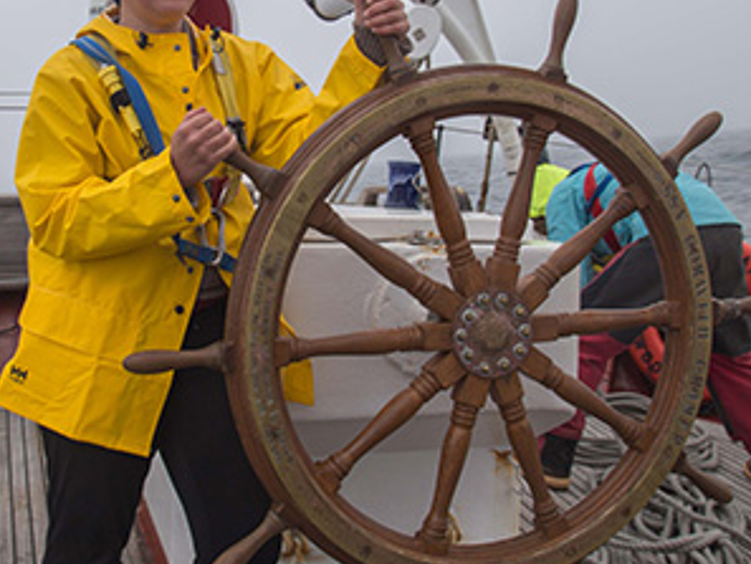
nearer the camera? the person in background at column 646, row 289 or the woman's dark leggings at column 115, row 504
Depth-wise, of the person in background at column 646, row 289 and the woman's dark leggings at column 115, row 504, the nearer is the woman's dark leggings.
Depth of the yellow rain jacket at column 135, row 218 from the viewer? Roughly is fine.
The z-distance from the camera to the yellow rain jacket at column 135, row 218 is 1.5 meters.
